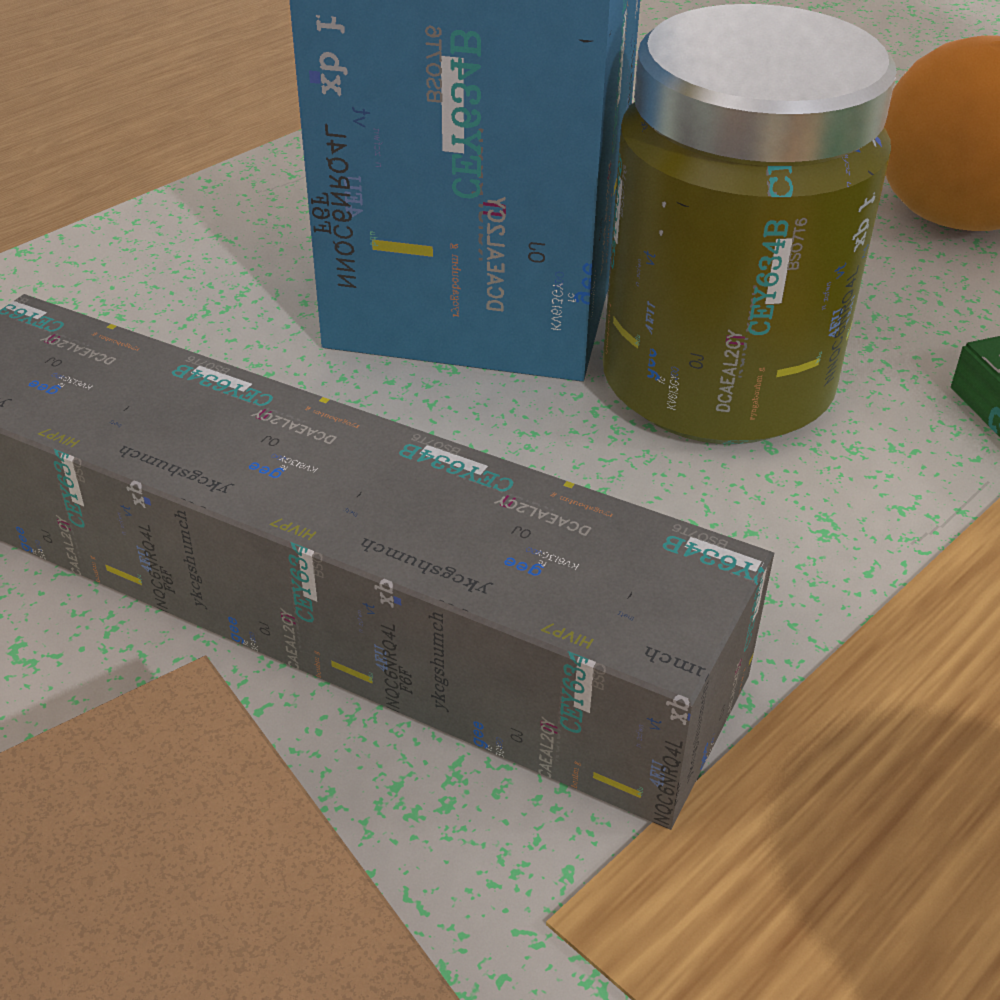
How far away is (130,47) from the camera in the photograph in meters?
2.447

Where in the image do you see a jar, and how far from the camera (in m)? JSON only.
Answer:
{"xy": [744, 218], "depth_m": 0.292}

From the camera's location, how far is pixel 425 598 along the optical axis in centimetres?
24.4

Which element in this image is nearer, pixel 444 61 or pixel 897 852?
pixel 897 852

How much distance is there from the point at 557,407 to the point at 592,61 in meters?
0.091

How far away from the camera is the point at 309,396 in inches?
11.40

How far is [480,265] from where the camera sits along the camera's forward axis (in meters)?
0.342

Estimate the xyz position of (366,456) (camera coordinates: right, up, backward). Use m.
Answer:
(-0.028, 0.009, -0.274)

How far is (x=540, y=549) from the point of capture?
0.254 metres

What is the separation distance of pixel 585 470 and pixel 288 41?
234.6 cm

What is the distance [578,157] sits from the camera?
0.317 metres

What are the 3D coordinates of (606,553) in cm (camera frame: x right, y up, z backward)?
(2.0, -1.0, -25.3)

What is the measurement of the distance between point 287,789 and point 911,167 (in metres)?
0.288

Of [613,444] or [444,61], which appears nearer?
[444,61]

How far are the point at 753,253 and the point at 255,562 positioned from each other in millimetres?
130

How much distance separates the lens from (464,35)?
0.303m

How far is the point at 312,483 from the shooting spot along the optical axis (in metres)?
0.268

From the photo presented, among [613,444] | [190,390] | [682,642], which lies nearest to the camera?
[682,642]
